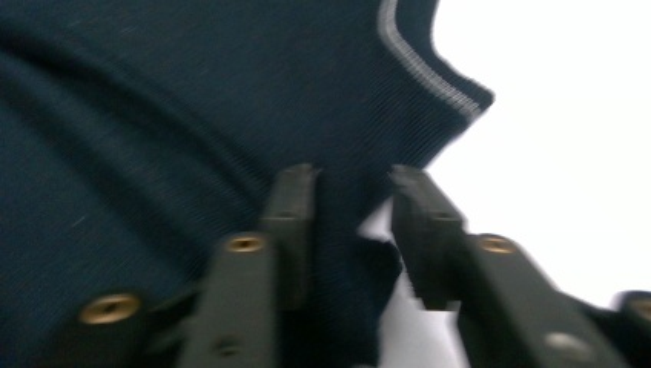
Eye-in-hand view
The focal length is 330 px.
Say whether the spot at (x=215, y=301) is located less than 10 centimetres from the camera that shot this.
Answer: yes
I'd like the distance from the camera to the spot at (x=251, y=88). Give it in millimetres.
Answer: 165 millimetres
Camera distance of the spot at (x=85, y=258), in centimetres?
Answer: 12.1 centimetres
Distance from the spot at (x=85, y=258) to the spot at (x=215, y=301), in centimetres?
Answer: 9.6 centimetres
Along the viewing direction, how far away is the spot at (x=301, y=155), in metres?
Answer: 0.143 metres
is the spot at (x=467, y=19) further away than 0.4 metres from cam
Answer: no
